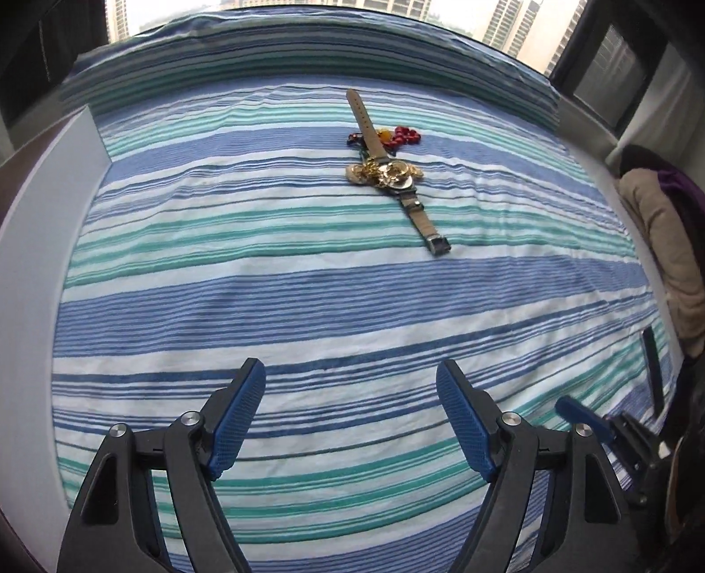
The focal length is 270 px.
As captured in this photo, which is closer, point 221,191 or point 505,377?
point 505,377

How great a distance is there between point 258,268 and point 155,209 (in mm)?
129

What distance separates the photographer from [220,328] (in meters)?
0.167

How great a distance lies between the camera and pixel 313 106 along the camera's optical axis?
314 mm

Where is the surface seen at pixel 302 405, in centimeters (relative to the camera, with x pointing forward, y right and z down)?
(15.4, -3.0, 7.3)

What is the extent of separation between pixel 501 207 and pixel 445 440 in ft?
0.839

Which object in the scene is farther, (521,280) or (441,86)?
(441,86)

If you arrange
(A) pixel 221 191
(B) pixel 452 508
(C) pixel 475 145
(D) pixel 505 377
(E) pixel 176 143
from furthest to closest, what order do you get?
1. (C) pixel 475 145
2. (E) pixel 176 143
3. (A) pixel 221 191
4. (D) pixel 505 377
5. (B) pixel 452 508

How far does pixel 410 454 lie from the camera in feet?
0.492

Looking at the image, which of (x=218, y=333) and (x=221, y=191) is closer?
(x=218, y=333)

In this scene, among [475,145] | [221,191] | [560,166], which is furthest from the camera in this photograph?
[560,166]

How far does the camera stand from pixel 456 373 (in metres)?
0.101

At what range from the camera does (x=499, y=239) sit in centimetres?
25.2

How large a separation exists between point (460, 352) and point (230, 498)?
0.188 metres

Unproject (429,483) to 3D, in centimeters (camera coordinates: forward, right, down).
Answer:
(14.0, 5.1, 12.9)

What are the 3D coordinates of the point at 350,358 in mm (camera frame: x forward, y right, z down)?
(174, -1, 47)

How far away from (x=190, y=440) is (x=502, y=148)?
495 mm

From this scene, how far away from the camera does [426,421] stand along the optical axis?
16.1 cm

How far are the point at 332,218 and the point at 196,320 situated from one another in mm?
134

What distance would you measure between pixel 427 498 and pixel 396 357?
0.338 feet

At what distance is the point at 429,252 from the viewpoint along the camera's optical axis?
227mm

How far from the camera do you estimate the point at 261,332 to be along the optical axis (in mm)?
171

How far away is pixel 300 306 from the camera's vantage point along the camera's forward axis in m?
0.185
